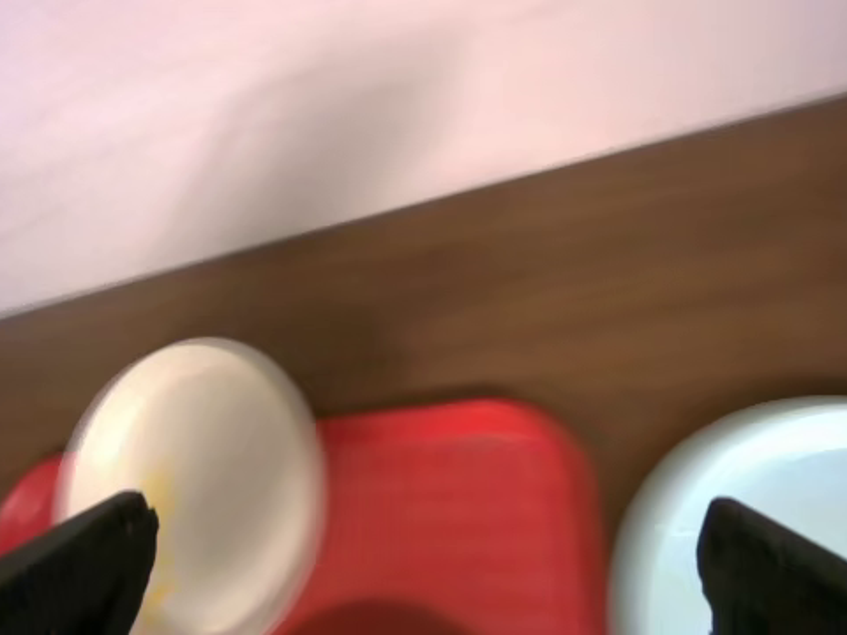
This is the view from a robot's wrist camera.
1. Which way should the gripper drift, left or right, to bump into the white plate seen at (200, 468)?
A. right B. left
B. left
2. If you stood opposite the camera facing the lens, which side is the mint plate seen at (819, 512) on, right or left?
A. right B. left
B. left
